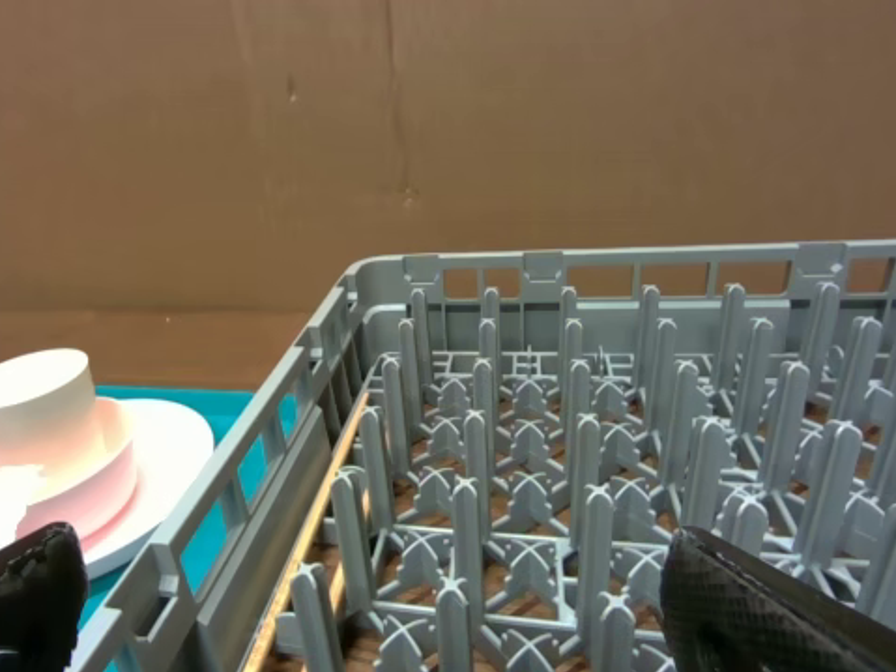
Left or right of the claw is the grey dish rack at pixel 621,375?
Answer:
right
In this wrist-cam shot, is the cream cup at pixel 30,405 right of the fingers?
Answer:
no
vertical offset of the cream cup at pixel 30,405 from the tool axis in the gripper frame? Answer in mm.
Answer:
down by 112 mm
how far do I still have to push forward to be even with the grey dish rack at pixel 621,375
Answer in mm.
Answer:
342 mm
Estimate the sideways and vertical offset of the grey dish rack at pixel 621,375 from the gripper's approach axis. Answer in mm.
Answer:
right by 191 mm and down by 152 mm
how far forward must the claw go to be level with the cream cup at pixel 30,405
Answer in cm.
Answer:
22.9 cm
